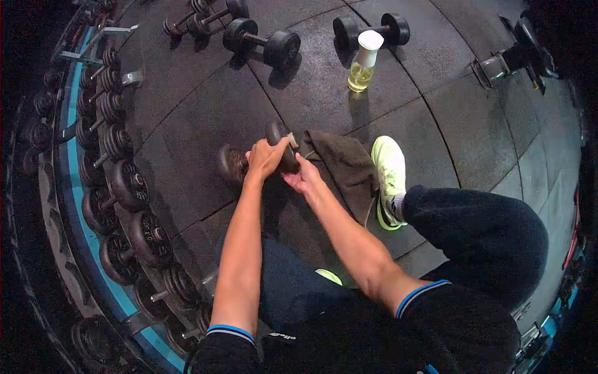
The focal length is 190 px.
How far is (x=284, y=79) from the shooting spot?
0.595m

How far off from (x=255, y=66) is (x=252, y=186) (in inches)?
19.39

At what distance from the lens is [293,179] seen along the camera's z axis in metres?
0.530

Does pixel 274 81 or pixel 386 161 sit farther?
pixel 274 81

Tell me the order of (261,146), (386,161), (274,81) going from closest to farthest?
(261,146)
(386,161)
(274,81)

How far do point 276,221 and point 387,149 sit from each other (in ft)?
1.461

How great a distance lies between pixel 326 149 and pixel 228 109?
15.24 inches

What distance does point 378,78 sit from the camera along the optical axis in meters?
0.549

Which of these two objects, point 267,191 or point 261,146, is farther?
point 267,191

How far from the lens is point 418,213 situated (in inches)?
13.84

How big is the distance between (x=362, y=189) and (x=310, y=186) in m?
0.231

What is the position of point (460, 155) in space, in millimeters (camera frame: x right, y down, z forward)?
(626, -136, 546)

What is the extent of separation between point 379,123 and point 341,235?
16.71 inches

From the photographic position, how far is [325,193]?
0.443m

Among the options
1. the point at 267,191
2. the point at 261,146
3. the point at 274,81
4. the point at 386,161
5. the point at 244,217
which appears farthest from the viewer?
the point at 267,191

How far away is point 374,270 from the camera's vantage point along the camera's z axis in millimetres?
312

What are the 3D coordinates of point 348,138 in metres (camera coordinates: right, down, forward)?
(0.159, -0.168, 0.595)

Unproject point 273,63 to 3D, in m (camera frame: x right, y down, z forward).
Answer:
(-0.095, -0.464, 0.589)

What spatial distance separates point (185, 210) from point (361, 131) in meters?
0.658

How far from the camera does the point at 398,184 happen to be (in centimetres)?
51.7

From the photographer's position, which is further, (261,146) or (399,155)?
(399,155)

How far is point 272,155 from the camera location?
0.451 meters

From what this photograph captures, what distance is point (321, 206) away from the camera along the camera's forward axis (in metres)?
0.426
